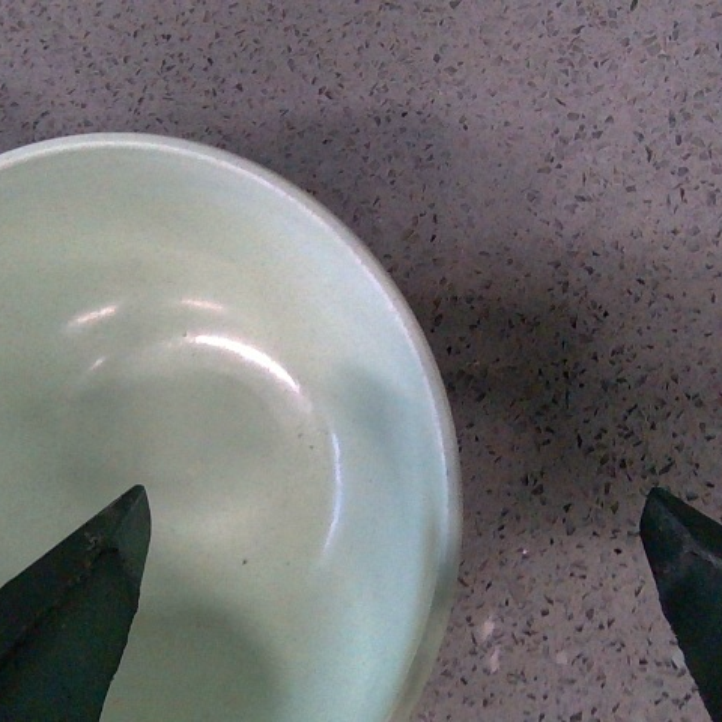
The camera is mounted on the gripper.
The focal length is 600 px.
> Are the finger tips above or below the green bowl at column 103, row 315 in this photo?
In the photo, the finger tips are below the green bowl at column 103, row 315.
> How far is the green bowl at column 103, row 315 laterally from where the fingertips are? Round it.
7 centimeters to the left, more or less.
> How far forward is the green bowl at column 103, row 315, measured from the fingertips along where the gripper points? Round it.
Around 6 centimeters to go.
